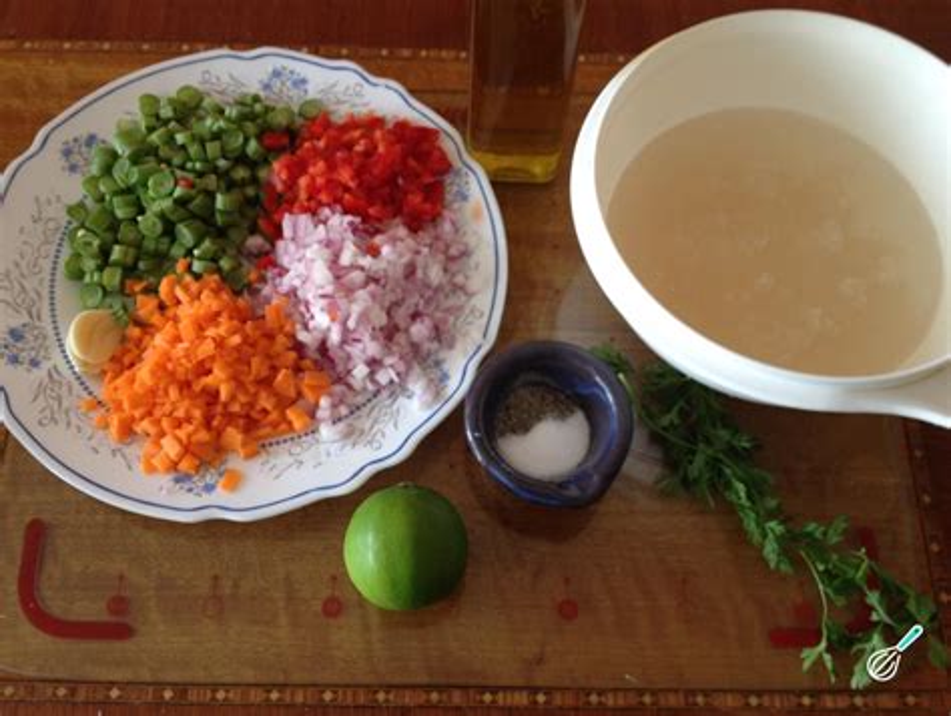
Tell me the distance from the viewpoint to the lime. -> 57.6 centimetres
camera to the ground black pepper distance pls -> 62.7 centimetres
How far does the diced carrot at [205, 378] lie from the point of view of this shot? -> 62.7 centimetres
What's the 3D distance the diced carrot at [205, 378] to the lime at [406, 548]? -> 13.2 centimetres
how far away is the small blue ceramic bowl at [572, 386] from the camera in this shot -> 62.9 centimetres
